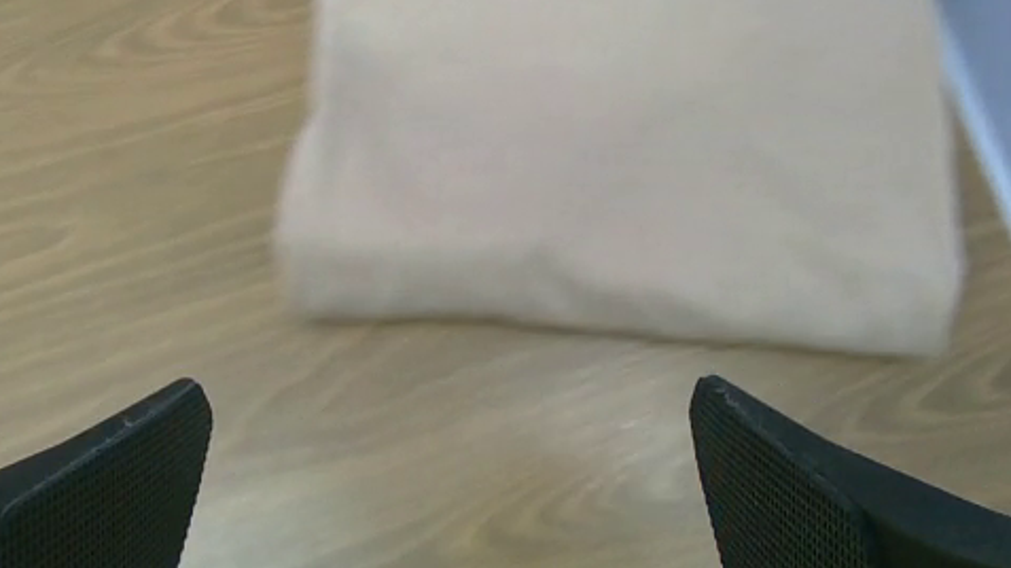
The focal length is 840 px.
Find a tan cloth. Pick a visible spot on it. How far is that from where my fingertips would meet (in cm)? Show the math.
Where the fingertips would meet: at (444, 398), depth ≈ 14.9 cm
Tan cloth: at (626, 77), depth ≈ 30.3 cm
Ahead = object depth − fingertip depth = 30.3 − 14.9 = 15.4 cm
Right of the fingertips ≈ 6.0 cm
Down from the fingertips ≈ -9.7 cm
Total distance = √(ahead² + right² + down²) = √(15.4² + 6.0² + (-9.7)²) = 19.2 cm
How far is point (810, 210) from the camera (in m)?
0.282
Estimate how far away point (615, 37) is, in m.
0.308
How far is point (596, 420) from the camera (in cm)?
30.6
